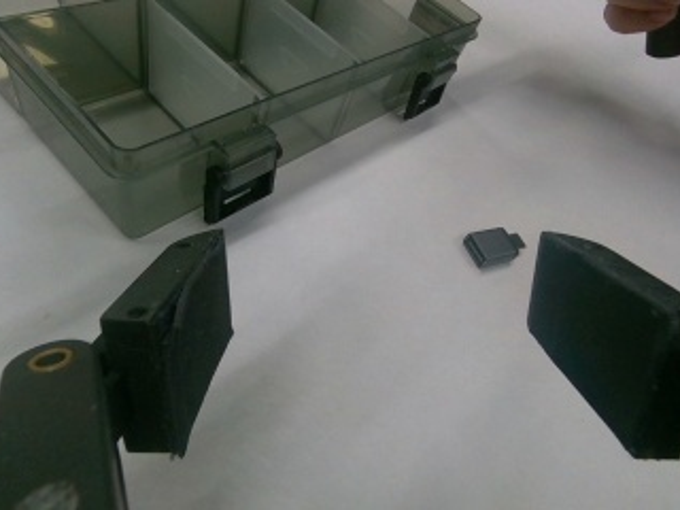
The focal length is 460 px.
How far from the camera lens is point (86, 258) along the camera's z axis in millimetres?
141

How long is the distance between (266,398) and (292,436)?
0.013 meters

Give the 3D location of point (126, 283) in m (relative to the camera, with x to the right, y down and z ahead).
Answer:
(-0.065, 0.009, 0.140)

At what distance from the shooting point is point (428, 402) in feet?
0.488

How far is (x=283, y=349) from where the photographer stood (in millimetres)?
144

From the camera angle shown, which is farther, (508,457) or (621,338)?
(508,457)

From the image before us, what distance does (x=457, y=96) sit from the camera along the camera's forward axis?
0.857 ft

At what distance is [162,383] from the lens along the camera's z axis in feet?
0.213

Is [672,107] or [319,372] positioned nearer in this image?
[319,372]

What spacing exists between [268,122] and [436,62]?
0.098 meters

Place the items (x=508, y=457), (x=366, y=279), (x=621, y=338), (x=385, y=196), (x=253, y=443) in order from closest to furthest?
(x=621, y=338) < (x=253, y=443) < (x=508, y=457) < (x=366, y=279) < (x=385, y=196)

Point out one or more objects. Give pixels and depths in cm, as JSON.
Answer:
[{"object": "adapter", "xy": [494, 247], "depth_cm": 18.9}]

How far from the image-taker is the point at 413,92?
0.702 feet

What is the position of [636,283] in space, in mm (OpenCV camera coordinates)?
(48, 5, 75)

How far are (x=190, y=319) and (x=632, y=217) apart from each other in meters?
0.251

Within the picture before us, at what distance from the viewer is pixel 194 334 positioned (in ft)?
0.248

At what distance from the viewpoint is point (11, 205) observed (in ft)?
0.472

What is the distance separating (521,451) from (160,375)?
0.420 ft
